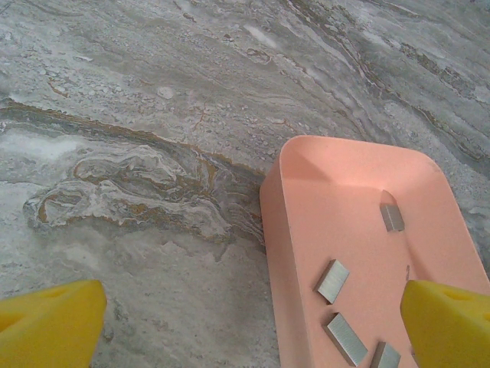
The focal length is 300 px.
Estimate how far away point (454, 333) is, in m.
0.07
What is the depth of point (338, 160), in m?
0.20
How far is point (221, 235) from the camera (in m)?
0.18
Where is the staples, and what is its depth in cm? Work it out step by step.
Position in the image: (333, 281)
Endpoints: (322, 276), (342, 286)
Size in the image = √((342 - 322)² + (286 - 276)²) = 22 px
Actual size ≈ 1.4 cm
Distance from the camera = focal length × actual size / size in the image = 300 × 1.4 / 22 = 19.1 cm
